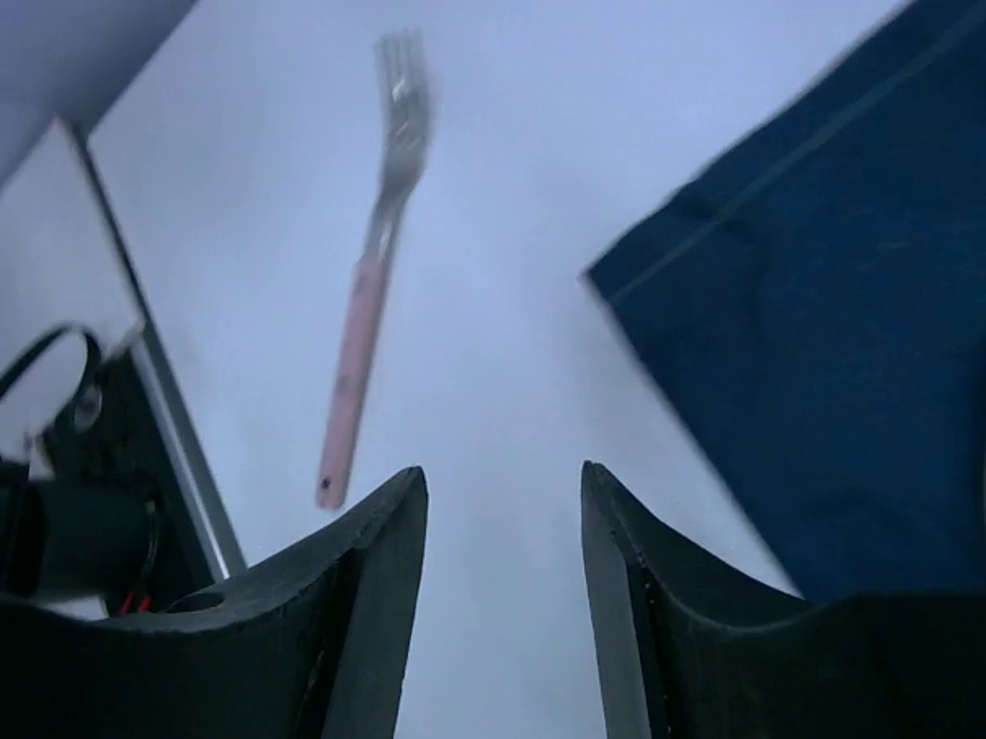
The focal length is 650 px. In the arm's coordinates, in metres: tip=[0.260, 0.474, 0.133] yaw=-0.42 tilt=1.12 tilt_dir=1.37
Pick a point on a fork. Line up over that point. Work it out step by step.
Fork: pixel (400, 57)
Going straight down, the gripper lands at: (624, 495)
Error right in the image ~ -0.098 m
Error up in the image ~ 0.212 m
Image right, in the arm's axes = (cos(yaw), sin(yaw)) = (cos(-0.42), sin(-0.42)) = (0.913, -0.408)
Image up, in the arm's axes = (-sin(yaw), cos(yaw)) = (0.408, 0.913)
Move = error right * image right + error up * image up = -0.098 * (0.913, -0.408) + 0.212 * (0.408, 0.913) = (-0.003, 0.234) m
Goal = tip + move = (0.260, 0.474) + (-0.003, 0.234) = (0.257, 0.708) m
Length of the move = sqrt((-0.003)**2 + 0.234**2) = 0.234 m
Lined up before the move (within 0.02 m)? 0.234 >= 0.02, so no
